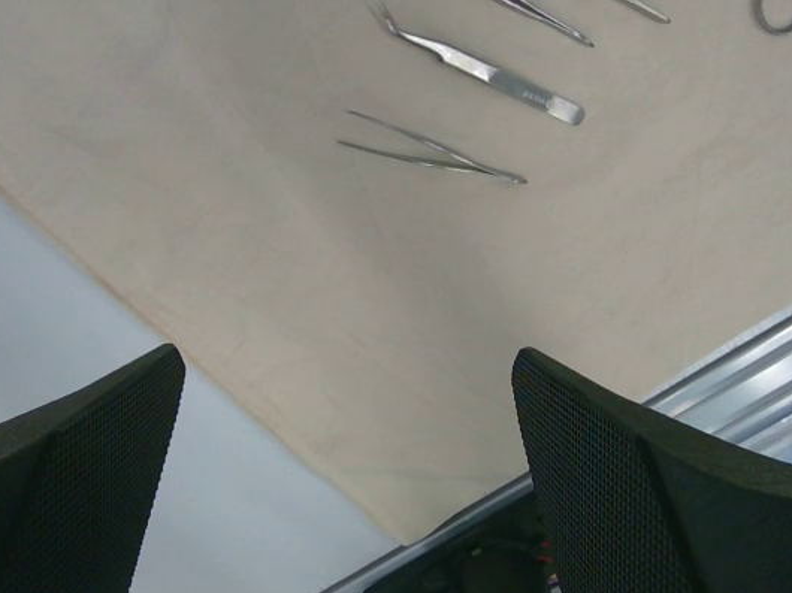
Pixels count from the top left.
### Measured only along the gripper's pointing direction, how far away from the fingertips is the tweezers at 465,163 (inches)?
7in

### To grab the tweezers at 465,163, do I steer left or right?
right

